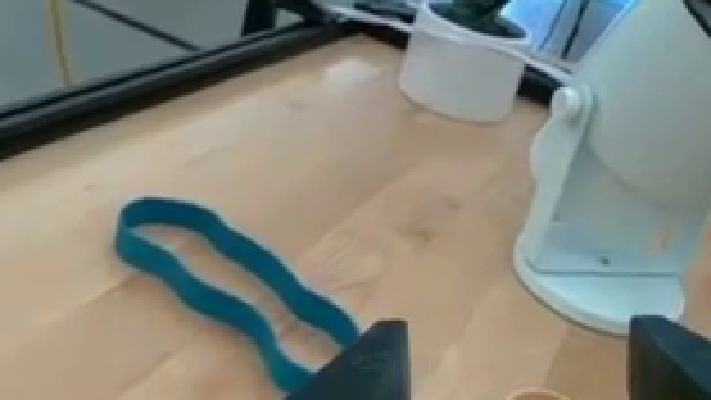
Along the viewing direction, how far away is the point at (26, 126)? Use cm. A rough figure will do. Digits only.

46

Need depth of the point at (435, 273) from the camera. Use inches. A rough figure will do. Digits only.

18

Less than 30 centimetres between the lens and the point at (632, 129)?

No

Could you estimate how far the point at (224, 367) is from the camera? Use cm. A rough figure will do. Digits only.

35

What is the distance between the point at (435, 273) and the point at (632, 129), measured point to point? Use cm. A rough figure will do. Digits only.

13

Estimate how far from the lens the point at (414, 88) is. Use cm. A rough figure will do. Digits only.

67

